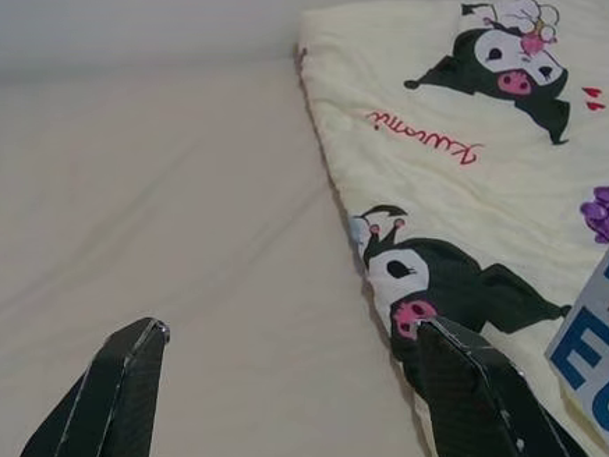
camera range to the spot at (275, 272): 62.2 centimeters
the spot at (181, 94) to the spot at (43, 276) dist: 36.6 centimeters
farther from camera (the spot at (27, 354) vs the spot at (218, 244)): the spot at (218, 244)
